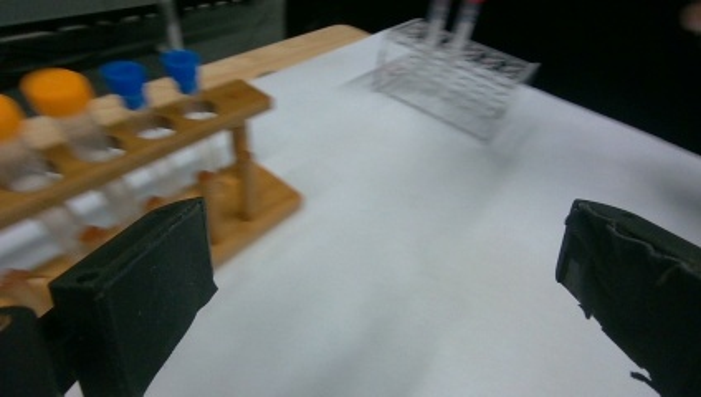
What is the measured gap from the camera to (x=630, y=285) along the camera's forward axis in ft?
0.221

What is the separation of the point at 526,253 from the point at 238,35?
2053 mm

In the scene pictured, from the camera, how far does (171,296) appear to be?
72 millimetres

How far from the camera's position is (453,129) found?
409 mm

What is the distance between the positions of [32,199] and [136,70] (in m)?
0.074

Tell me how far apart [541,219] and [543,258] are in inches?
1.91

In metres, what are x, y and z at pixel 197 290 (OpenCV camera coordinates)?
(-0.034, 0.021, 0.081)

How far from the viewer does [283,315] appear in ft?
0.734

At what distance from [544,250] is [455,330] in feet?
0.391

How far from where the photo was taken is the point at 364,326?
0.226m

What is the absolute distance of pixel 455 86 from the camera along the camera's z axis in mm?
421

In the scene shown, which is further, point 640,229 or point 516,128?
point 516,128

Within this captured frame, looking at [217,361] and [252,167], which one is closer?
[217,361]

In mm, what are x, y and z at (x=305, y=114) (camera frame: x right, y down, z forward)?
(-48, -90, 387)

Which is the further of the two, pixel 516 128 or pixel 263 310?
pixel 516 128

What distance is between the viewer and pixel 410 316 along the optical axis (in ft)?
0.772

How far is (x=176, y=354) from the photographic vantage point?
198 mm
